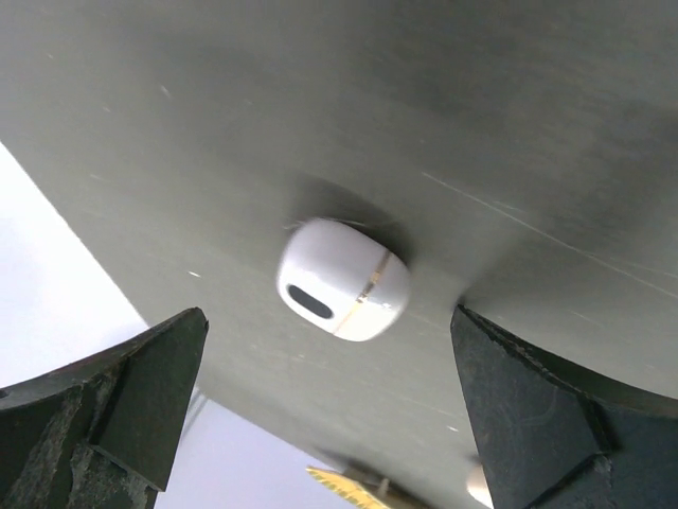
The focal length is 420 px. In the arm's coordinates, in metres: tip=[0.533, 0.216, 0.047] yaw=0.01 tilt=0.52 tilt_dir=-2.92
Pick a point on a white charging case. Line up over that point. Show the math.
White charging case: pixel (342, 281)
Where the gripper would land: (328, 314)
Gap right in the image ≈ 0.004 m
Gap up in the image ≈ 0.026 m
Image right, in the arm's axes = (cos(yaw), sin(yaw)) = (cos(0.01), sin(0.01)) = (1.000, 0.010)
Image up, in the arm's axes = (-sin(yaw), cos(yaw)) = (-0.010, 1.000)
Move = gap right × image right + gap up × image up = 0.004 × (1.000, 0.010) + 0.026 × (-0.010, 1.000) = (0.004, 0.026) m
New position = tip + move = (0.533, 0.216) + (0.004, 0.026) = (0.537, 0.242) m
Length of the move = √(0.004² + 0.026²) = 0.026 m
Lined up already (within 0.02 m)? 0.026 ≥ 0.02, so no
